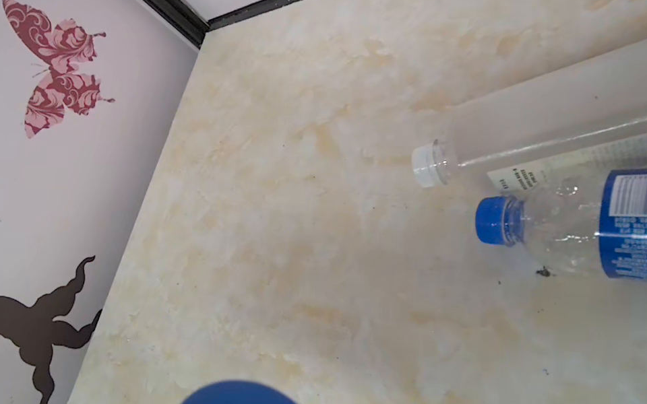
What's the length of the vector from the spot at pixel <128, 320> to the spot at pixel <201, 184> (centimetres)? 19.8
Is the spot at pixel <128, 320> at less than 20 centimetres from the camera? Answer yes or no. no
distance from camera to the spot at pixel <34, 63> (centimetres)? 58.1
